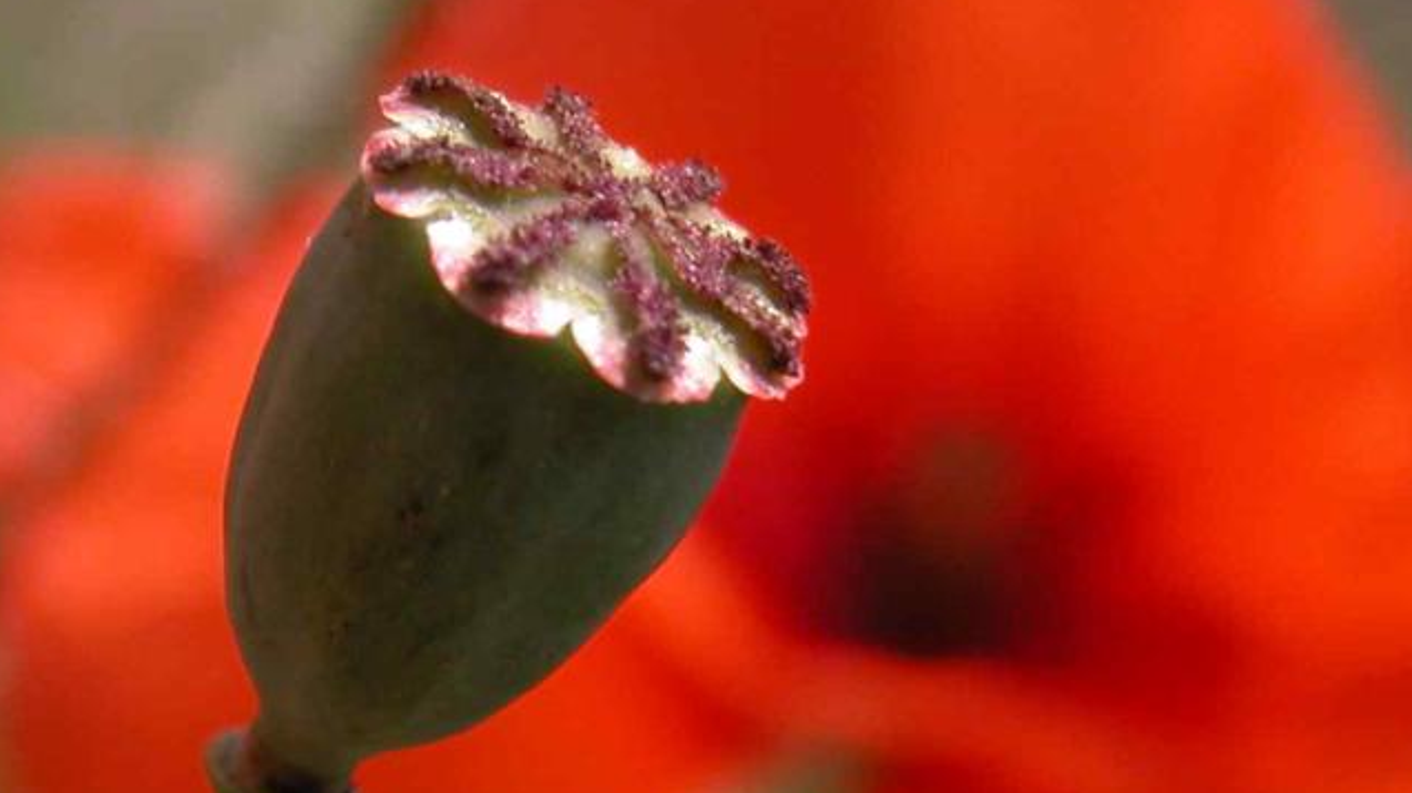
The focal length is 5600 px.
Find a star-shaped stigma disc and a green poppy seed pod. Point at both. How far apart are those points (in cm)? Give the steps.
Star-shaped stigma disc: at (586, 240), depth ≈ 10.8 cm
Green poppy seed pod: at (484, 424), depth ≈ 10.9 cm
Gap in the image plane ≈ 0.4 cm
Depth gap = 10.9 - 10.8 = 0.1 cm
Distance = sqrt(gap in the image plane^2 + depth gap^2) = sqrt(0.4^2 + 0.1^2) = 0.4 cm
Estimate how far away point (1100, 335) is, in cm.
21.4
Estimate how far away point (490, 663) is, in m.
0.112
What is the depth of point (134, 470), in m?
0.186
